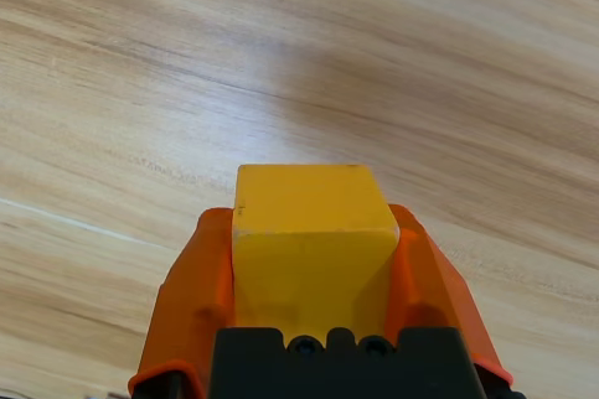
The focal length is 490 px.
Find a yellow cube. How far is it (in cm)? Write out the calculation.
Position in the image: (314, 227)
Edge pixels: (232, 254), (391, 254)
Span in pixels = 391 - 232 = 159 px
True span ~ 3.9 cm
Distance = focal length * true span / span in pixels = 490 * 3.9 / 159 = 12.0 cm
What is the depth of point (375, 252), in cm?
12.0
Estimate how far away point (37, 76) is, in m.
0.24
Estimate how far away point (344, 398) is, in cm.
7.1
